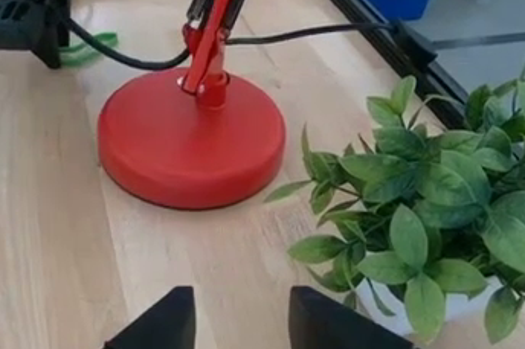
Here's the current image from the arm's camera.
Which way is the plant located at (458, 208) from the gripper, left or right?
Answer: right
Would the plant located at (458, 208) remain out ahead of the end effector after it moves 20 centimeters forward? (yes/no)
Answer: No.
